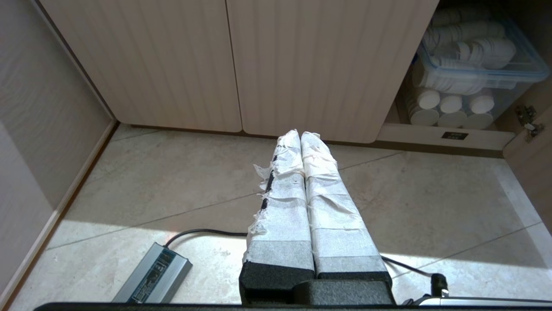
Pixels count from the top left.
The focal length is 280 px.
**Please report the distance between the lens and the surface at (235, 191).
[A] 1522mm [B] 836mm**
B

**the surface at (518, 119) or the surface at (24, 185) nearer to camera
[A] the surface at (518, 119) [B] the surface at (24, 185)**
B

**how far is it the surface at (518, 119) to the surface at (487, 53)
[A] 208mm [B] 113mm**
A

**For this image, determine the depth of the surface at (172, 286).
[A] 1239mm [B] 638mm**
B

